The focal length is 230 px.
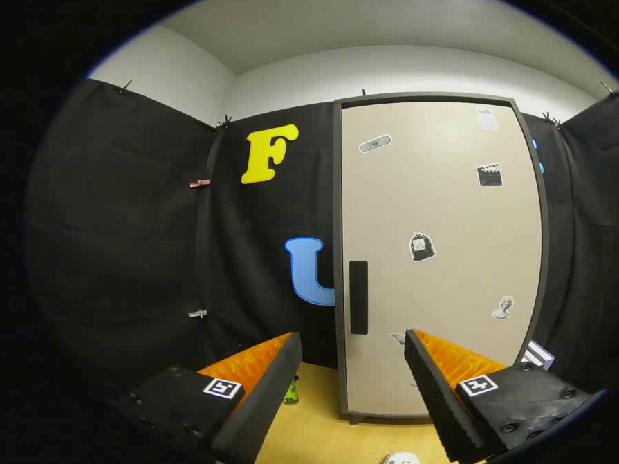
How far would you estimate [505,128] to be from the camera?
27.0 centimetres

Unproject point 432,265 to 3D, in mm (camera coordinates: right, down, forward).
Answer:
(202, 65, 332)

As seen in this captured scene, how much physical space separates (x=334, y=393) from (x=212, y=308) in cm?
66.8

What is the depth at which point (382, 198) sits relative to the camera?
0.373 m

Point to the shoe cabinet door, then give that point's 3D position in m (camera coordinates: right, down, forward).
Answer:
[442, 256], at (0.217, 0.047, 0.325)

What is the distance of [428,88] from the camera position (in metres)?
0.780

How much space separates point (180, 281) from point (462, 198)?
102.1cm

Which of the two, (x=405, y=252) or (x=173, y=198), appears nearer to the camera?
(x=405, y=252)

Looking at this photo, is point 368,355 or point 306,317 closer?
point 368,355

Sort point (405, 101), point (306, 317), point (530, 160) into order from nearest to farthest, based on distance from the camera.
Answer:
1. point (530, 160)
2. point (405, 101)
3. point (306, 317)

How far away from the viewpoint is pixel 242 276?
93.2 cm

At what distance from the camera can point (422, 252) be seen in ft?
1.113

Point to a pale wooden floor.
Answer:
[320, 443]

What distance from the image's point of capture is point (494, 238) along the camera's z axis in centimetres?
28.6

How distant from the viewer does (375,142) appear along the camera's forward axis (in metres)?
0.379

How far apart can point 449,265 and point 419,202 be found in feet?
0.443

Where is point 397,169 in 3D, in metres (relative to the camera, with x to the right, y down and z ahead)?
(0.149, -0.127, 0.362)

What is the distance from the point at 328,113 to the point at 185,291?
1079 mm

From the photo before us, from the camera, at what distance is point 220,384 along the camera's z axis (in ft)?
0.223

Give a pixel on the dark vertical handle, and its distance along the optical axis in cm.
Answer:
(358, 297), 38.8 cm
